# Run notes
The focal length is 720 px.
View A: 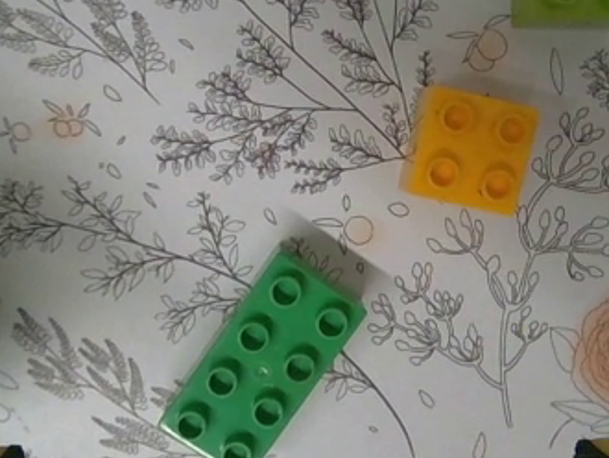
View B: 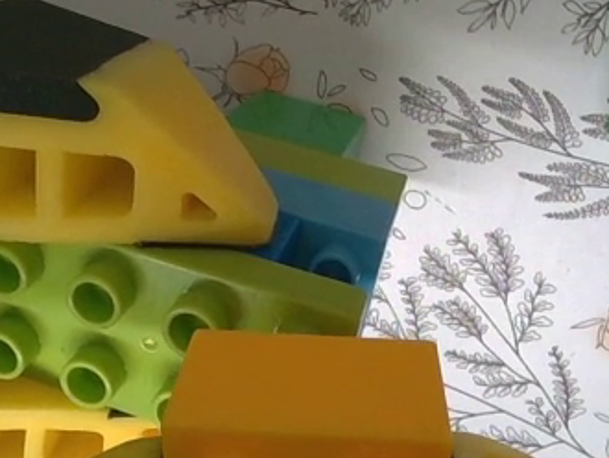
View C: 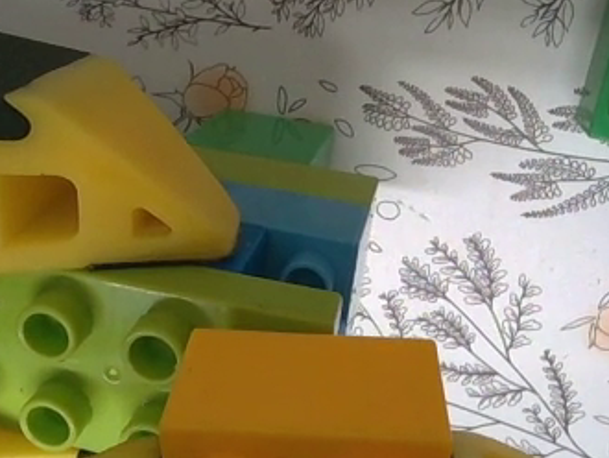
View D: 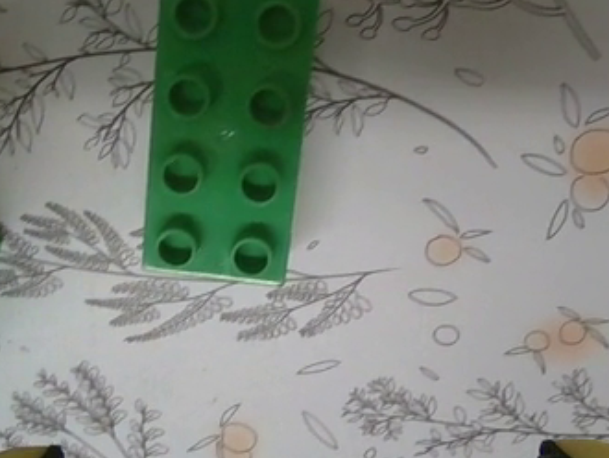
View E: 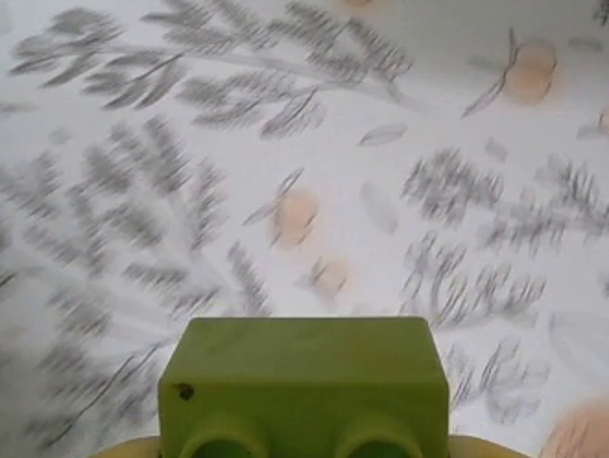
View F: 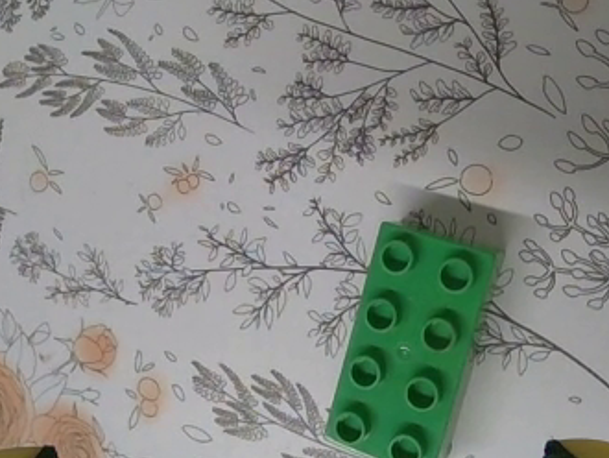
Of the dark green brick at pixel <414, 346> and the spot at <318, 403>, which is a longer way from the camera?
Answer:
That would be the spot at <318, 403>.
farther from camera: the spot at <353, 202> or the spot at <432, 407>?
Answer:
The spot at <353, 202>, I'd say.
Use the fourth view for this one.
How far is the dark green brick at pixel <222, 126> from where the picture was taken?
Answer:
5.8 inches or so.
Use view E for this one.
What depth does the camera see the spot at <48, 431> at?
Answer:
Maybe 8.5 inches.
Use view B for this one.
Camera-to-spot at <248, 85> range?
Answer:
It's roughly 8.2 inches from the lens.
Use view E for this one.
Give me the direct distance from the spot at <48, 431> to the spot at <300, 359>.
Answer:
That's roughly 6.2 inches.
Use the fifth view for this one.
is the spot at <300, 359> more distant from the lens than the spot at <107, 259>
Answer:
no
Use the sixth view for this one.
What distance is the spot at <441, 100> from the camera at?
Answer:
Its depth is about 8.2 inches.
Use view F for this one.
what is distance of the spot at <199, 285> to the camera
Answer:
It's 9.5 inches away.
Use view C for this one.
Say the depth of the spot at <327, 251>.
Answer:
Its depth is about 4.9 inches.
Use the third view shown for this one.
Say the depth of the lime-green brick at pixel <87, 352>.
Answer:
Looks like 4.2 inches.
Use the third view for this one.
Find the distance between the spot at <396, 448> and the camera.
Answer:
Around 3.1 inches.
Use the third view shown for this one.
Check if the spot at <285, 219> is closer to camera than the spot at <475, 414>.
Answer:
yes
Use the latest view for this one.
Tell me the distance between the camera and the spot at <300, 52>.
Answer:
About 8.8 inches.
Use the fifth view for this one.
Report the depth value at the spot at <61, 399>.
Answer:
Its depth is about 8.4 inches.
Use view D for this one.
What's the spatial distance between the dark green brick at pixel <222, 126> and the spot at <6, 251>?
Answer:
Just about 2.7 inches.
